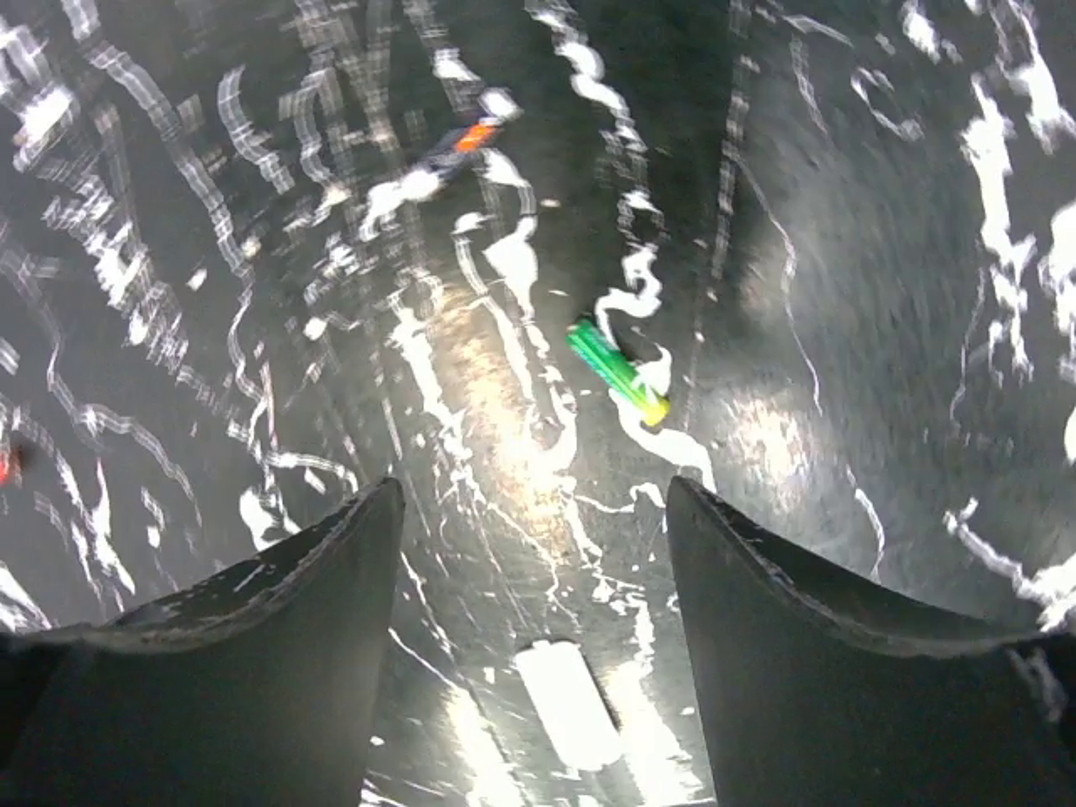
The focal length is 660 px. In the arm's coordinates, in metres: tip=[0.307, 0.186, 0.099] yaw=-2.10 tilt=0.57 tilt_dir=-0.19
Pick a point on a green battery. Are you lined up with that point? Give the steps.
Green battery: pixel (589, 343)
Spot straight below the gripper: (592, 381)
Error right in the image ≈ -0.001 m
Error up in the image ≈ 0.016 m
Image right, in the arm's axes = (cos(yaw), sin(yaw)) = (cos(-2.10), sin(-2.10)) = (-0.505, -0.863)
Image up, in the arm's axes = (-sin(yaw), cos(yaw)) = (0.863, -0.505)
Move = error right × image right + error up × image up = -0.001 × (-0.505, -0.863) + 0.016 × (0.863, -0.505) = (0.014, -0.007) m
Goal = tip + move = (0.307, 0.186) + (0.014, -0.007) = (0.321, 0.179) m
Distance to move = √(0.014² + (-0.007)²) = 0.016 m
Lined up (within 0.02 m)? 0.016 < 0.02, so yes
